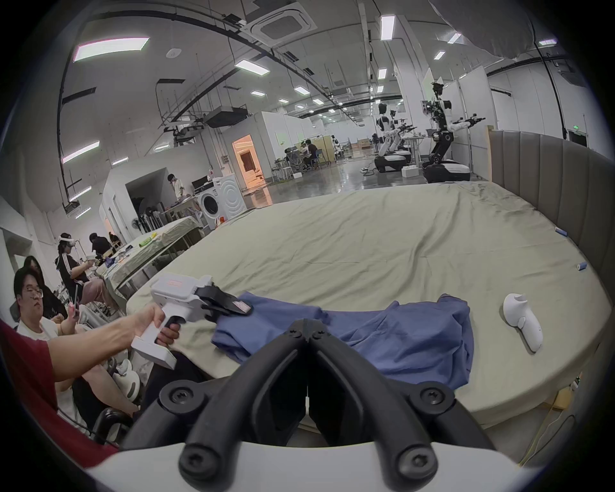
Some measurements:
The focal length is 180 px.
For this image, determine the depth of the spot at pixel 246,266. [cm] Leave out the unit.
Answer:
61.2
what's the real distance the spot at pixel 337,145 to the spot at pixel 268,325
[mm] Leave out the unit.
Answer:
7988
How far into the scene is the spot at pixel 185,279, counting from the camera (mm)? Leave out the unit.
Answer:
337
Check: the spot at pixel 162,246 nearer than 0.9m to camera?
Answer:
No.
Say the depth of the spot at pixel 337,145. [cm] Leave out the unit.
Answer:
686.7
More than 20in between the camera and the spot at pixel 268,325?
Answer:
No.
